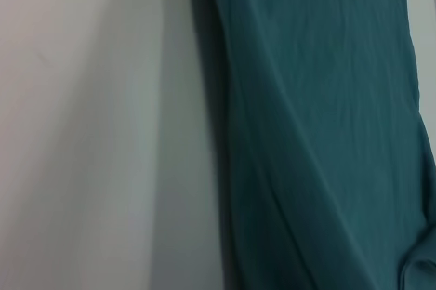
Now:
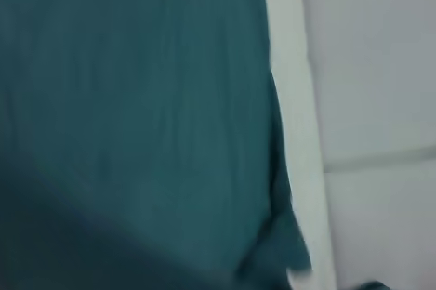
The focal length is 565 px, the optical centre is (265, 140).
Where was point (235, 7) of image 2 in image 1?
[402, 143]
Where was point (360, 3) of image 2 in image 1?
out of view
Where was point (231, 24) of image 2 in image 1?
[399, 159]
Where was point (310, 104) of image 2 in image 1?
out of view
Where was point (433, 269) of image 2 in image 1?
out of view
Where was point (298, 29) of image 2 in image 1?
out of view
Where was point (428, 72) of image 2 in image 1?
out of view
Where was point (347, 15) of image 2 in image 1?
out of view
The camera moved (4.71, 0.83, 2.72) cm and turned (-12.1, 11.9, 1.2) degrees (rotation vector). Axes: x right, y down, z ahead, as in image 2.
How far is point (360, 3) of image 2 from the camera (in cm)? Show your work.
Same point in image 1: out of view, so can't triangulate
Depth ≈ 92.0 cm
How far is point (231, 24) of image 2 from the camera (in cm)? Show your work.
Same point in image 1: (399, 159)
Lens distortion: small
With the camera's turn undone = (399, 159) rotated by (12.1, -11.9, -1.2) degrees = (279, 38)
Parallax in x = 279 - 231 = 48 px
Pixels from centre = 279 - 265 = 14 px
Depth = (focal length · move right - pixels from centre · move ahead) / parallax = (565 · 4.71 - 14 · 2.72) / 48 = (2661.15 - 38.08) / 48 = 2623.07 / 48 = 54.6 cm
